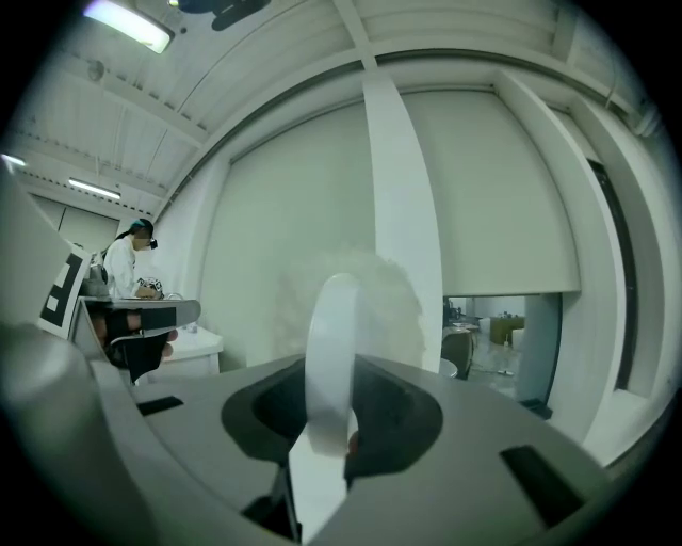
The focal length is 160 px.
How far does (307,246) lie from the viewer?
2.645ft

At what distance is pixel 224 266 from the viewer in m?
1.069

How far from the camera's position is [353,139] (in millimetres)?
816

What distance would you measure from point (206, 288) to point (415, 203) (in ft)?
5.184

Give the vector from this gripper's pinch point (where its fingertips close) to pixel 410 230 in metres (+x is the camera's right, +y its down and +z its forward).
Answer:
(0.240, -0.191, 0.377)

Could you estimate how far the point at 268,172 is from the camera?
1.060m

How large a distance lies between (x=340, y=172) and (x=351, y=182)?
111 mm

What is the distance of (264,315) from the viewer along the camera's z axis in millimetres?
841

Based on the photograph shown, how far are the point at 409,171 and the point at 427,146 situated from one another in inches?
14.15

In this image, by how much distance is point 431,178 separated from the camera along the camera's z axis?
0.615m

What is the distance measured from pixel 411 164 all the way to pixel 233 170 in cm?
171.1

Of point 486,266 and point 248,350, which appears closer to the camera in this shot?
point 486,266

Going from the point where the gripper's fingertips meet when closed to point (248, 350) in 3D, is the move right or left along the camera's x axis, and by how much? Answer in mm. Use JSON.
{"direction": "left", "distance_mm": 540}

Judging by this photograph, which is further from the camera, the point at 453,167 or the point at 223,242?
the point at 223,242

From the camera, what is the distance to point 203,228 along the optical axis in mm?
1191

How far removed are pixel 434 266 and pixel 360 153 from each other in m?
0.758

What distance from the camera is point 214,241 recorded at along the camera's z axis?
1.194 m

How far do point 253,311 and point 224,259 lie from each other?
53.8cm

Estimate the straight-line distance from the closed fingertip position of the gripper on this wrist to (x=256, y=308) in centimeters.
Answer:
91.5

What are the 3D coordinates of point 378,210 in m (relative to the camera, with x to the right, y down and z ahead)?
(0.141, -0.220, 0.531)

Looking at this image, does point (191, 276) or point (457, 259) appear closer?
point (457, 259)

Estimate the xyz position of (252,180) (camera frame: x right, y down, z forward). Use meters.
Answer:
(-0.715, -0.767, 1.125)

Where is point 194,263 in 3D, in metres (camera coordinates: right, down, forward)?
(-1.273, -0.085, 1.137)

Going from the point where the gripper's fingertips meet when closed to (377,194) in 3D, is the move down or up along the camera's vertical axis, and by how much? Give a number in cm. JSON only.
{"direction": "up", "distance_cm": 34.0}

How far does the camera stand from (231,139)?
1.183 m
